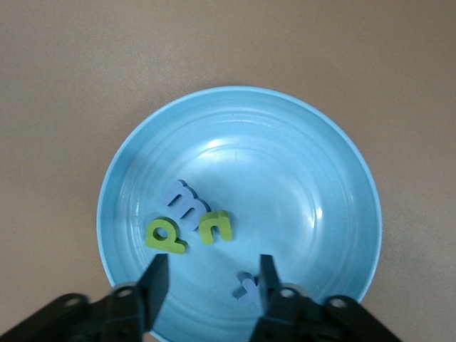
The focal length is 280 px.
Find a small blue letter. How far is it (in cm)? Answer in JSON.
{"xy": [246, 289], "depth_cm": 21.4}
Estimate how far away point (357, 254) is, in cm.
19.5
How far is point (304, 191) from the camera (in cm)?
20.7
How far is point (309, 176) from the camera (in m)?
0.203
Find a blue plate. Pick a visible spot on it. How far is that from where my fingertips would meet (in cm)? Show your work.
Where the fingertips would meet: at (212, 278), depth ≈ 16.4 cm
Blue plate: at (299, 178), depth ≈ 20.6 cm
Ahead = object depth - fingertip depth = 20.6 - 16.4 = 4.2 cm
Right of the fingertips ≈ 6.2 cm
Down from the fingertips ≈ -5.9 cm
Distance = √(ahead² + right² + down²) = √(4.2² + 6.2² + (-5.9)²) = 9.5 cm
